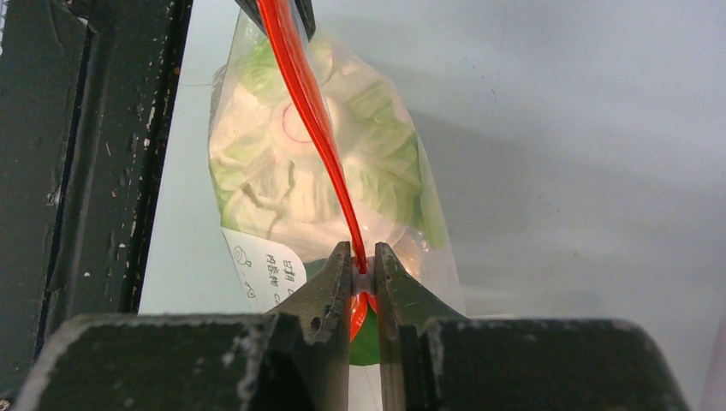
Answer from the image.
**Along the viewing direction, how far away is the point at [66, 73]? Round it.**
30cm

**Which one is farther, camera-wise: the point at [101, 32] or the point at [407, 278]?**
the point at [101, 32]

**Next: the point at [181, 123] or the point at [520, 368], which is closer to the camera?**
the point at [520, 368]

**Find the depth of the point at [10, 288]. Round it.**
31cm

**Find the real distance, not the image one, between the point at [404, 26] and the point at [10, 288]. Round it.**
43cm

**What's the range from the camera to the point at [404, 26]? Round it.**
37cm

